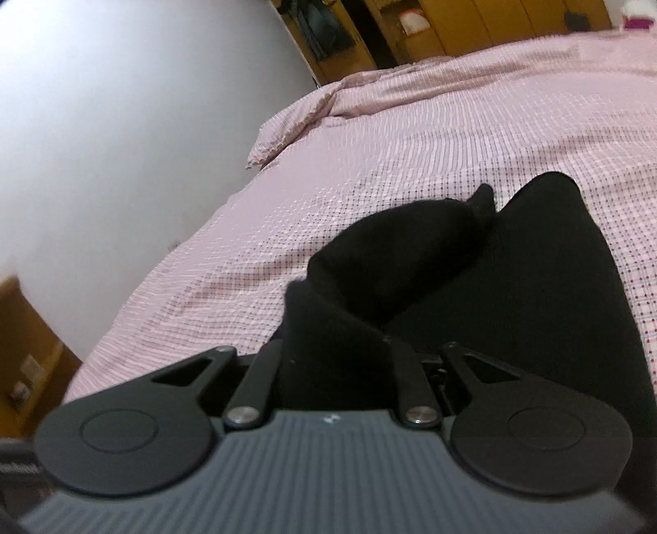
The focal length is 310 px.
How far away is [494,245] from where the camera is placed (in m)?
0.18

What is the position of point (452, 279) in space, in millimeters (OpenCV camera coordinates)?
(71, 14, 175)

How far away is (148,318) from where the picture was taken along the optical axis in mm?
404

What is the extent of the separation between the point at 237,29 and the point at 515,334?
10.189 feet

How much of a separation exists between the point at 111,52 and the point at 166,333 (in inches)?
80.22

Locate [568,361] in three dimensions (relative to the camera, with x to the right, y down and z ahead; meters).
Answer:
(0.108, 0.049, 0.105)

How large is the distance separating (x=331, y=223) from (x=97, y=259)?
153.8 cm

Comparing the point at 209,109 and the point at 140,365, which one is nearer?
the point at 140,365

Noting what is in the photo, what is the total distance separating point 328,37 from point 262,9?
0.95 meters

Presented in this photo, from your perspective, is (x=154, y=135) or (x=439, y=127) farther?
(x=154, y=135)

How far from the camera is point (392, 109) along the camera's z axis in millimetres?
746

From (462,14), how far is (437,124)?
2258 millimetres

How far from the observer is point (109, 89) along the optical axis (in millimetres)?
1257

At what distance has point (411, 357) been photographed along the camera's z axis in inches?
3.30

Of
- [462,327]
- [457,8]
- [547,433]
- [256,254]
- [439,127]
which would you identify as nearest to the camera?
[547,433]

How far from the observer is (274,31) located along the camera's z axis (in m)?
2.58

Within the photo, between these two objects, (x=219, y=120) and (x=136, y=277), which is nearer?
(x=136, y=277)

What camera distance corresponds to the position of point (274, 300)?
0.29 meters

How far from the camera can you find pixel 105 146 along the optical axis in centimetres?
128.9

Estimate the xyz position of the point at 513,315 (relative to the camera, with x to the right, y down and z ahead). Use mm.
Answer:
(94, 31, 138)

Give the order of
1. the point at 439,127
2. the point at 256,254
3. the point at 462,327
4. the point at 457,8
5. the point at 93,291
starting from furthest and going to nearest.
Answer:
the point at 457,8 → the point at 93,291 → the point at 439,127 → the point at 256,254 → the point at 462,327

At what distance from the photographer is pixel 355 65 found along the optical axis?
2.59 meters

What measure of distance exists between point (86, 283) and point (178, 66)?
1602mm
